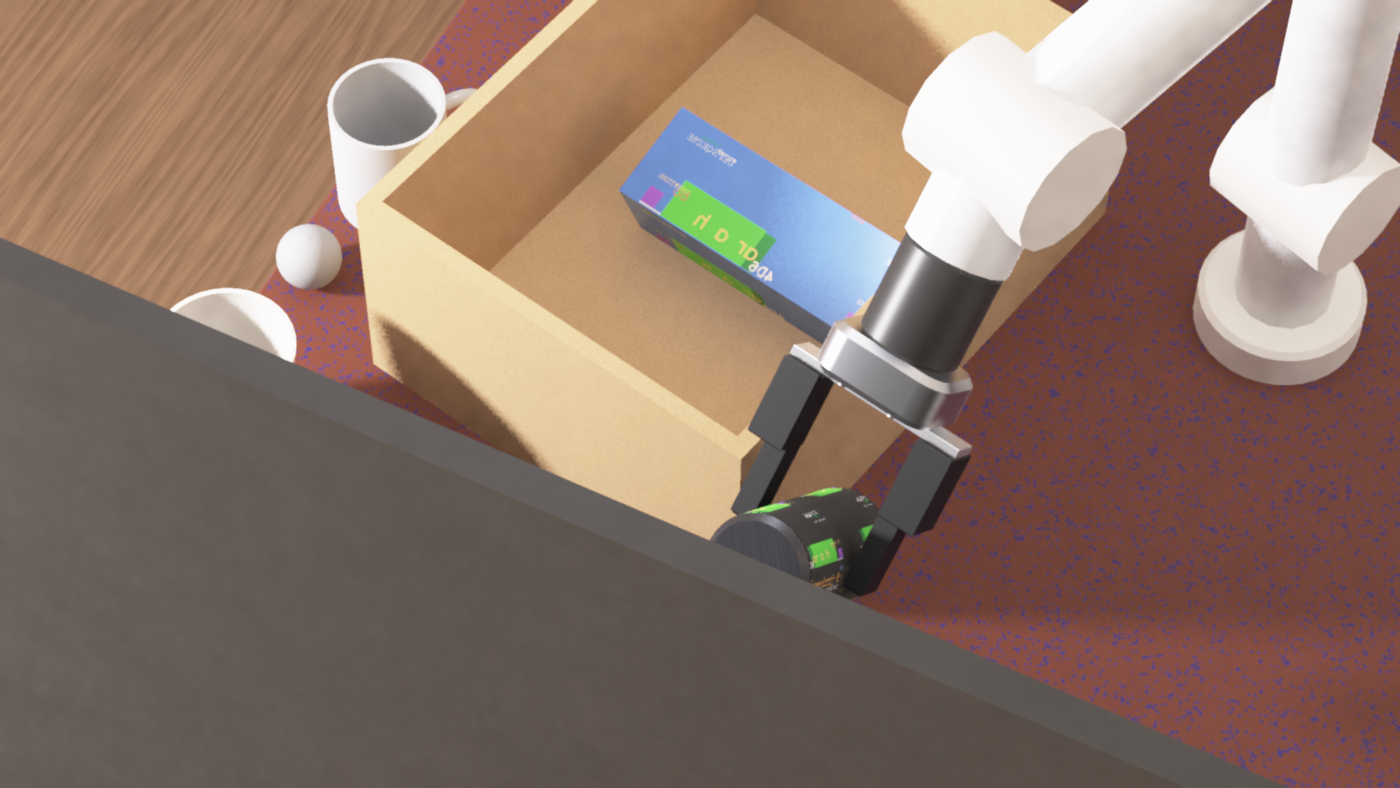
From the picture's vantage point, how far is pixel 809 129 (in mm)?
2496

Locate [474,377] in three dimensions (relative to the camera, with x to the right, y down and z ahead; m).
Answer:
(-0.141, -0.010, 2.302)

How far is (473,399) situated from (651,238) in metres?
0.194

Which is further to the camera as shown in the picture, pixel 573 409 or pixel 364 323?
pixel 364 323

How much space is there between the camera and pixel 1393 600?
7.512ft

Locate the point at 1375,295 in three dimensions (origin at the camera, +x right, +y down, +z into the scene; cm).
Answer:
(44.6, -6.5, 242.4)

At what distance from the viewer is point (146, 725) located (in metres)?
2.067

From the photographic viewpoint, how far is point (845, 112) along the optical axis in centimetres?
250.5

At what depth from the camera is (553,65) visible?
7.678 feet

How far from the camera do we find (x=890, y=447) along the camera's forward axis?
7.718 ft

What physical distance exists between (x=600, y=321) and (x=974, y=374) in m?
0.247

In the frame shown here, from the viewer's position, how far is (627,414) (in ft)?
7.213

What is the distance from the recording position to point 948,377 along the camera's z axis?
6.695ft

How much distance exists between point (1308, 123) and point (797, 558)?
1.425ft

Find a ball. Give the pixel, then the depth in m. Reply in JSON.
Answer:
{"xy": [309, 256], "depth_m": 2.388}

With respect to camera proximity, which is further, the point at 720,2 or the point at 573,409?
the point at 720,2

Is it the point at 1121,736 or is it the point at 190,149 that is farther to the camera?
the point at 190,149

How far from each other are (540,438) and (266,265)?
4.145 ft
